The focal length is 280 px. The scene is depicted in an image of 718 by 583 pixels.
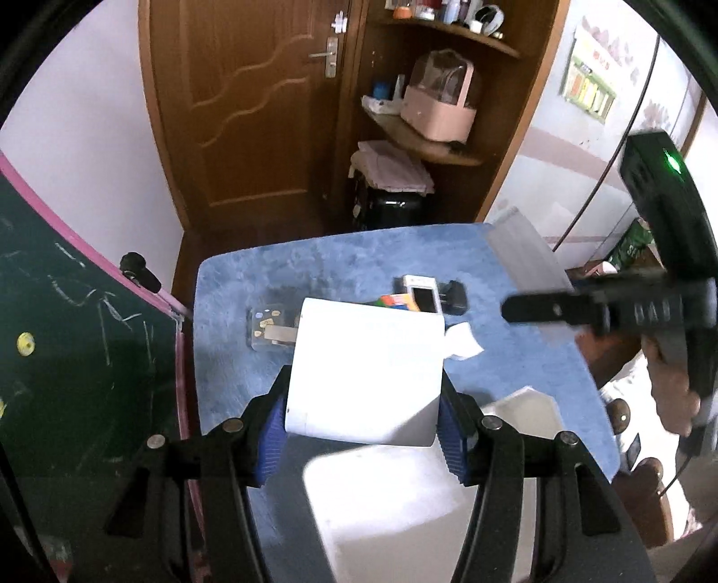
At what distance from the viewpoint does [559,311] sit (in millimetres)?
115

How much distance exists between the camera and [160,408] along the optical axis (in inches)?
14.43

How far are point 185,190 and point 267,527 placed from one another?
139.4 cm

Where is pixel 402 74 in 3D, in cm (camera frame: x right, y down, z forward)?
(18.3, -96.3, 88.2)

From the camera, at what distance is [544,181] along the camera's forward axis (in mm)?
834

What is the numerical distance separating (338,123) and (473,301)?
1.042m

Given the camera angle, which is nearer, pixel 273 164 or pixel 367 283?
pixel 367 283

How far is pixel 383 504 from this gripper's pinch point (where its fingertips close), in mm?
257

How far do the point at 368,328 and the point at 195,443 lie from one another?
0.077 metres

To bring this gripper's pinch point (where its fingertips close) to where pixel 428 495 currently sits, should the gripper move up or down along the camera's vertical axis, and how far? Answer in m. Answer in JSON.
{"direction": "down", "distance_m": 0.212}

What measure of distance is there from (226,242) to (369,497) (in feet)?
4.611

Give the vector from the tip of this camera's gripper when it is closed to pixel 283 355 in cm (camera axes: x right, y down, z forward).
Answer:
(-10.5, 4.2, 23.9)

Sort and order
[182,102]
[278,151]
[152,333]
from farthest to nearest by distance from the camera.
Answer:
[278,151] > [182,102] > [152,333]

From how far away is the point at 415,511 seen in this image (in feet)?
0.872

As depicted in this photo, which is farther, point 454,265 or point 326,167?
point 326,167

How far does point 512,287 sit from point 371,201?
2.482 ft

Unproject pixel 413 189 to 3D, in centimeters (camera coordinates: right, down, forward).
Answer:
(21.9, -44.3, 103.8)

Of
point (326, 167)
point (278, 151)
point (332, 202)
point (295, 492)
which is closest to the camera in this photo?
point (295, 492)

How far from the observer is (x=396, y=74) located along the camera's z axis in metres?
0.898

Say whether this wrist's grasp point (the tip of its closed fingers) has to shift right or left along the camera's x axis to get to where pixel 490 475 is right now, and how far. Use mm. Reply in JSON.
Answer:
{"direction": "right", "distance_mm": 33}

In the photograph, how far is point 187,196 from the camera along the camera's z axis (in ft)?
3.671

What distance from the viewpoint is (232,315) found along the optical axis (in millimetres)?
392

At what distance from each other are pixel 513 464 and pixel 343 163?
4.600 feet

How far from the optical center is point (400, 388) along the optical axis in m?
0.098

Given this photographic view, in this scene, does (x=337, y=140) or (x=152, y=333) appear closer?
(x=152, y=333)

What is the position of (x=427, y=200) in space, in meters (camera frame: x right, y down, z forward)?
(0.303, -0.440, 1.145)

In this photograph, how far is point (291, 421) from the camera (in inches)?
3.63
